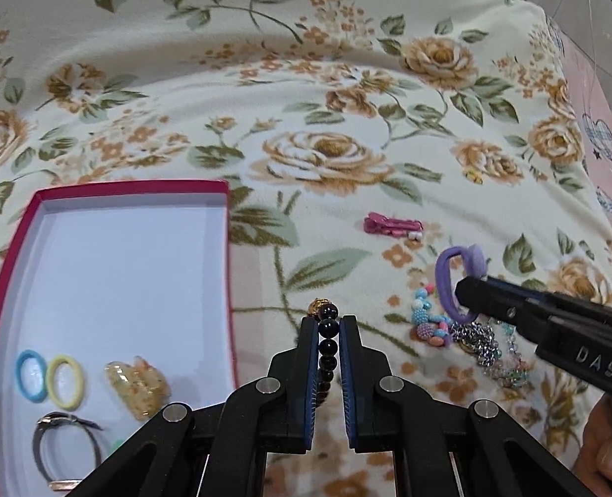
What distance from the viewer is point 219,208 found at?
0.276m

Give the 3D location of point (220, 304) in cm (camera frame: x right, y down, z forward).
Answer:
(-6.4, 4.2, 22.0)

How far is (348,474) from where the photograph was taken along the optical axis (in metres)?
0.151

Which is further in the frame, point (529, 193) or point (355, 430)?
point (529, 193)

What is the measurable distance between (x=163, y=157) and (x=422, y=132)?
0.366 m

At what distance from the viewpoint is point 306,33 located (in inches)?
16.56

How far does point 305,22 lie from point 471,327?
0.508 meters

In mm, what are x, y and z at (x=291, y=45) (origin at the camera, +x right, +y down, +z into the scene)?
(-30, -339, 432)

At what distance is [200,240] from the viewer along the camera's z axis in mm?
252

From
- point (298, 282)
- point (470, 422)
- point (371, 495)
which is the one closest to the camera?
point (470, 422)

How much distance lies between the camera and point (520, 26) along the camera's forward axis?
44.9 centimetres

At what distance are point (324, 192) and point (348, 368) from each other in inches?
9.35

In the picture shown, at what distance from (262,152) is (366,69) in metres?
0.313

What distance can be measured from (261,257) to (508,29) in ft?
2.467

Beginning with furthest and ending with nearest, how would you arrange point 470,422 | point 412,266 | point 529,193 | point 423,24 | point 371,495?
point 423,24 > point 529,193 > point 412,266 > point 371,495 > point 470,422

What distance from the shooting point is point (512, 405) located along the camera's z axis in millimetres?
178

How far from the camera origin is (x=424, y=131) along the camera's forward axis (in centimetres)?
42.8

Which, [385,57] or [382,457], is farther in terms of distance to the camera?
[385,57]

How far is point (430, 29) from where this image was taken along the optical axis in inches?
18.76

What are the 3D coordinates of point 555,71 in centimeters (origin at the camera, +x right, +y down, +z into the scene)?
(57.7, -42.4, 44.4)

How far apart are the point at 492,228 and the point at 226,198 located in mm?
291

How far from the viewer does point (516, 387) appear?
0.189 m

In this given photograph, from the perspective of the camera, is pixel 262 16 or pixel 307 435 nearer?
pixel 307 435
